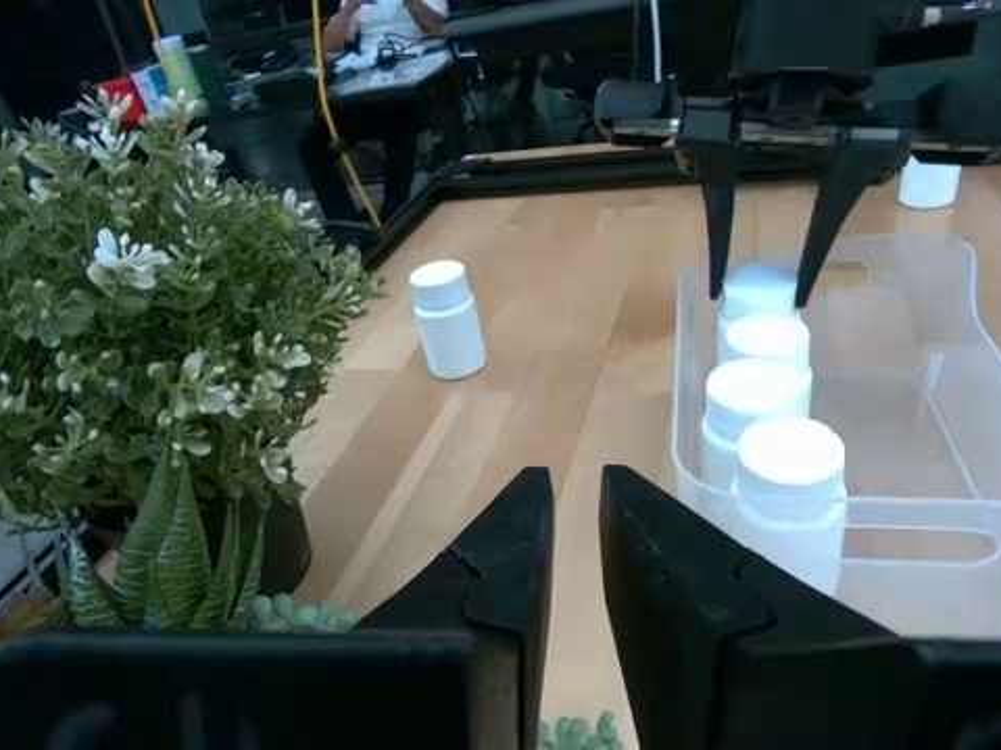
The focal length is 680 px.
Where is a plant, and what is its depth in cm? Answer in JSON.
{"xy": [99, 301], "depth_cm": 21.0}
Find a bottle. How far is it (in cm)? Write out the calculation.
Location: (441, 290)
Endpoints: (435, 261), (459, 377)
Apparent span = sqrt((459 - 435)**2 + (377 - 261)**2) = 118 px
Real span ~ 7.9 cm
Depth = focal length * real span / apparent span = 680 * 7.9 / 118 = 45.5 cm
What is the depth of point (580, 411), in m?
0.410
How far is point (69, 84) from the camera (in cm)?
359.1
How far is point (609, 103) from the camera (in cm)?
33.5
